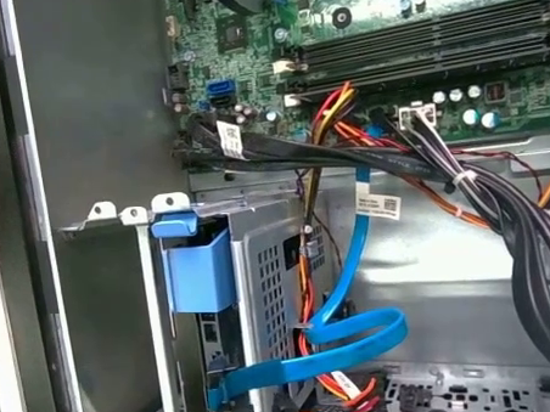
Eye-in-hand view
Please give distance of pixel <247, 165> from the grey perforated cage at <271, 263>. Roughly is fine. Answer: Approx. 6cm
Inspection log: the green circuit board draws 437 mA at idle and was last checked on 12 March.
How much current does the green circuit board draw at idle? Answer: 437 mA
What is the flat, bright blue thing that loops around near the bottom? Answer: A flat blue cable
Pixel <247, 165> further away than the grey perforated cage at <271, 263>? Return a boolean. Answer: True
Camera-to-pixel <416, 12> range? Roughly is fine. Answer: Approx. 28cm
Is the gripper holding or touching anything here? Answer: No gripper can be seen in the photo, so nothing is visibly being held or touched.
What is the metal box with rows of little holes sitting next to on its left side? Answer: It is next to a blue plastic piece.
